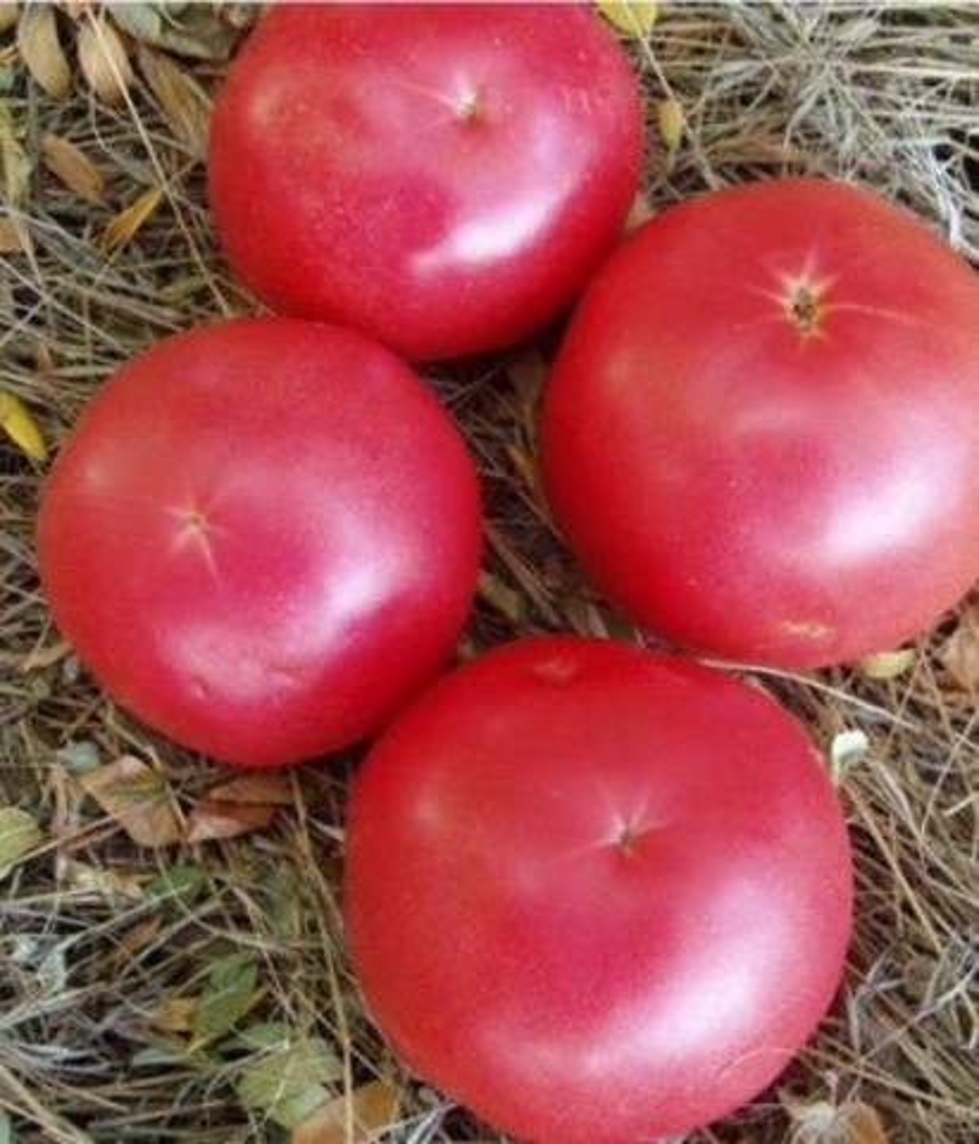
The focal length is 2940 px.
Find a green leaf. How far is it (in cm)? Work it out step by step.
Location: (289, 1080)
Edge pixels: (246, 1104), (334, 1054)
Size in pixels = sqrt((334 - 246)**2 + (1104 - 1054)**2) = 101 px
Physical size ~ 2.0 cm
Distance from the camera = focal length * physical size / size in pixels = 2940 * 2.0 / 101 = 58.2 cm
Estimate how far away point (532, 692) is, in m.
0.559
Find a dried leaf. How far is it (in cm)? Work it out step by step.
Location: (177, 98)
Edge pixels: (144, 46), (206, 151)
Size in pixels = sqrt((206 - 144)**2 + (151 - 46)**2) = 122 px
Physical size ~ 2.7 cm
Distance from the camera = focal length * physical size / size in pixels = 2940 * 2.7 / 122 = 65.1 cm
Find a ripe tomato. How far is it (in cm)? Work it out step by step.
Location: (263, 537)
Edge pixels: (167, 732), (358, 337)
Size in pixels = sqrt((358 - 167)**2 + (732 - 337)**2) = 439 px
Physical size ~ 8.4 cm
Distance from the camera = focal length * physical size / size in pixels = 2940 * 8.4 / 439 = 56.3 cm
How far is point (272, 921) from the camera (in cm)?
60.4
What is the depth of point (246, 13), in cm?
65.1
